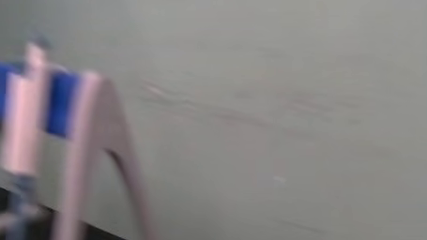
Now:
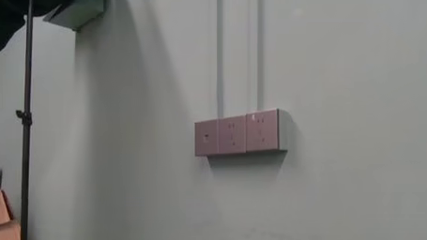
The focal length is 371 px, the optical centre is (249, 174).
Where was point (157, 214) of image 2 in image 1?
[61, 27]
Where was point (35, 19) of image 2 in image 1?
out of view
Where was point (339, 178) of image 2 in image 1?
out of view
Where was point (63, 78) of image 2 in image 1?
out of view
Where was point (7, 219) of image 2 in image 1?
out of view
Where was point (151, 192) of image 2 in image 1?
[51, 0]
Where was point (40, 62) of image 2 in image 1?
out of view
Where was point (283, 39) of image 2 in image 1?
out of view
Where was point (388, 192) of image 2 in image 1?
out of view
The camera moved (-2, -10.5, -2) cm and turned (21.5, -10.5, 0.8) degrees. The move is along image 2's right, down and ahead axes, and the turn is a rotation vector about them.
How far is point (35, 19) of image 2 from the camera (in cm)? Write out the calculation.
Same point in image 1: out of view, so can't triangulate
Estimated depth ≈ 176.5 cm
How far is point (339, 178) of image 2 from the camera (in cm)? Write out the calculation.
Same point in image 1: out of view, so can't triangulate
Estimated depth ≈ 72.1 cm
